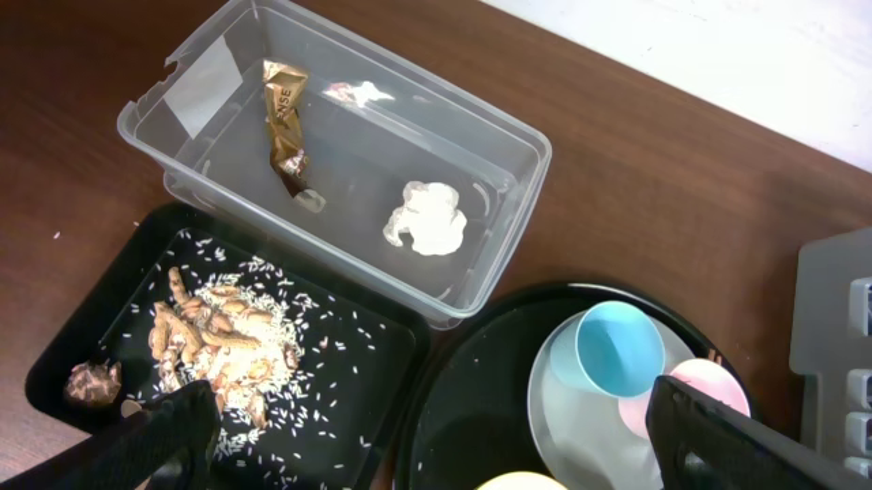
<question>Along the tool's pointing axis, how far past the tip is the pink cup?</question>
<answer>20.7cm</answer>
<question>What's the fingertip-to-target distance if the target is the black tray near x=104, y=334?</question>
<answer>40.3cm</answer>
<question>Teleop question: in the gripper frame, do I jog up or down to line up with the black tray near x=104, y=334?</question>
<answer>Down</answer>
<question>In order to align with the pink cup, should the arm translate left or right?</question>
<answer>Right</answer>
